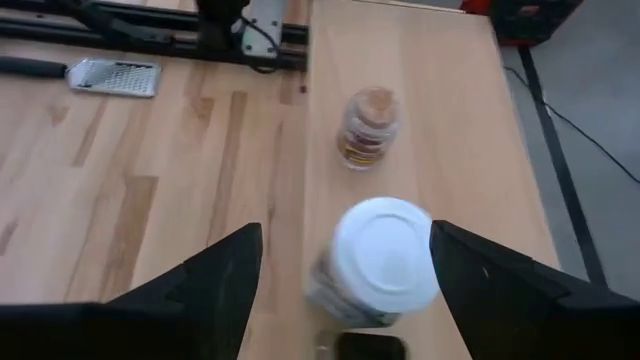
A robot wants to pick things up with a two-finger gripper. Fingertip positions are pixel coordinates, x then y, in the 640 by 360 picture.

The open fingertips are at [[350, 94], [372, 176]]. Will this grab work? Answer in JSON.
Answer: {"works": true}

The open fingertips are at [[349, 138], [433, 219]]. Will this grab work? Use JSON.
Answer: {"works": false, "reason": "finger_hits_object"}

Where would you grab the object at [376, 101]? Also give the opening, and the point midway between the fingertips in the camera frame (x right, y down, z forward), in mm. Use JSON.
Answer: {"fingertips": [[327, 117], [404, 149]], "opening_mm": 61, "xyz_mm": [35, -35, 239]}

